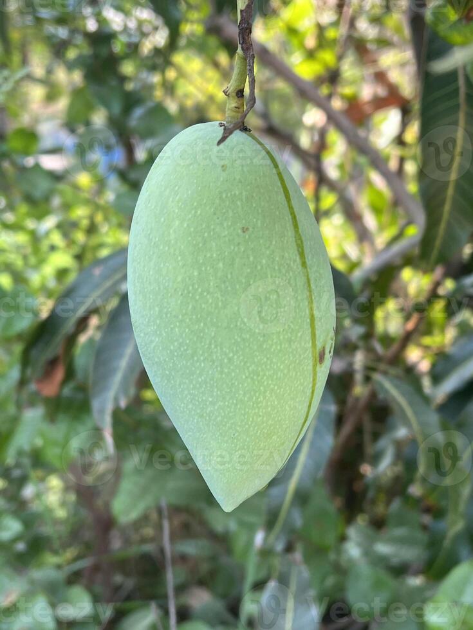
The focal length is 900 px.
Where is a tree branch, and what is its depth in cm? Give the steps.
Pixel: (348, 133)
Edge pixels: (224, 15), (419, 239)
Span in pixels = sqrt((419 - 224)^2 + (239 - 15)^2) = 297 px
True span ≈ 17.5 cm
Depth = focal length * true span / span in pixels = 900 * 17.5 / 297 = 53.0 cm
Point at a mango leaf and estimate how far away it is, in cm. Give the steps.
Pixel: (302, 466)
Edge pixels: (268, 542), (332, 396)
Span in pixels = sqrt((332 - 268)^2 + (542 - 396)^2) = 159 px
True span ≈ 8.4 cm
Depth = focal length * true span / span in pixels = 900 * 8.4 / 159 = 47.5 cm
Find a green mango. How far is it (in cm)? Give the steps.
Pixel: (231, 305)
Edge pixels: (212, 125), (250, 495)
Span in pixels = sqrt((250 - 212)^2 + (495 - 125)^2) = 372 px
True span ≈ 12.8 cm
Depth = focal length * true span / span in pixels = 900 * 12.8 / 372 = 31.0 cm
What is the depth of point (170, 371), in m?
0.31
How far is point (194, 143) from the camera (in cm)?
31.7
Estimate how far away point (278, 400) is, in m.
0.31
